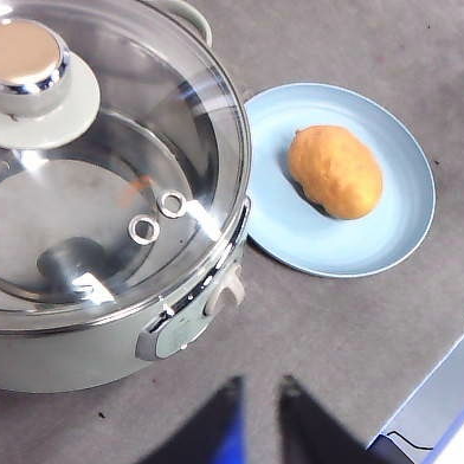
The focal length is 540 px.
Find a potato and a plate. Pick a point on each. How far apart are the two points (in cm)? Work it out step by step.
Potato: at (339, 174), depth: about 43.9 cm
Plate: at (315, 243), depth: about 46.5 cm
Offset across the image: about 5.7 cm
Depth offset = 46.5 - 43.9 = 2.6 cm
Distance = sqrt(offset across the image^2 + depth offset^2) = sqrt(5.7^2 + 2.6^2) = 6.3 cm
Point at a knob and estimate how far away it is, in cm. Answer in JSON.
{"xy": [18, 58], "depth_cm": 25.2}
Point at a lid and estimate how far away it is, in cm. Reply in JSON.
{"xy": [46, 176], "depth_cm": 37.6}
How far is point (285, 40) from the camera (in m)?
0.56
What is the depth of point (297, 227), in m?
0.47
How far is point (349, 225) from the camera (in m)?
0.48
